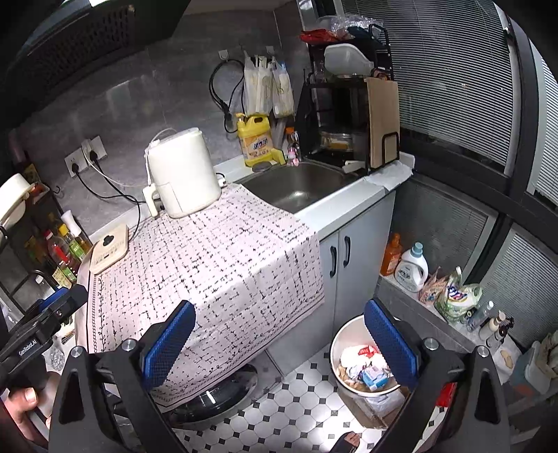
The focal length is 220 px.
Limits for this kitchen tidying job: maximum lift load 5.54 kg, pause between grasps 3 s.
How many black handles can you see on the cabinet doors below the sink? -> Two black handles
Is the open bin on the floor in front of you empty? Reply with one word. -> No
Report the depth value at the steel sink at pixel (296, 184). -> Depth: 90.7 centimetres.
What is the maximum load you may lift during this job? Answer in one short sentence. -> The maximum lift load is 5.54 kg.
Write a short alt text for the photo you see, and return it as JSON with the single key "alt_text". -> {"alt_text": "A robot gripper's view of a small kitchen with a sink, a cloth-draped surface holding a white appliance, and an open bin on a patterned floor."}
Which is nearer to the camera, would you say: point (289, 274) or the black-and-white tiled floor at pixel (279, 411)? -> Point (289, 274) is closer to the camera.
